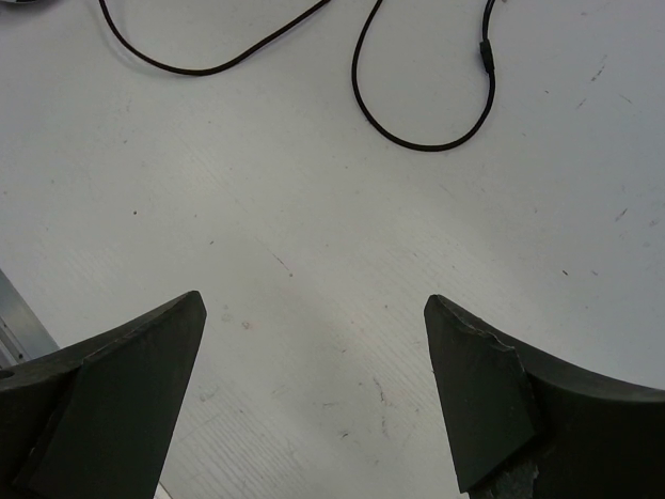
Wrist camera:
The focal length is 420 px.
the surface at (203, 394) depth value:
281 mm.
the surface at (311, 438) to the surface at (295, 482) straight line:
28 mm.
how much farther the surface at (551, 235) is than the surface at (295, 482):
54 mm.
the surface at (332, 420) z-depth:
274 mm.
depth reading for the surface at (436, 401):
278 mm.
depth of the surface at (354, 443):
269 mm.
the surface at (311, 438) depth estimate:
271 mm.
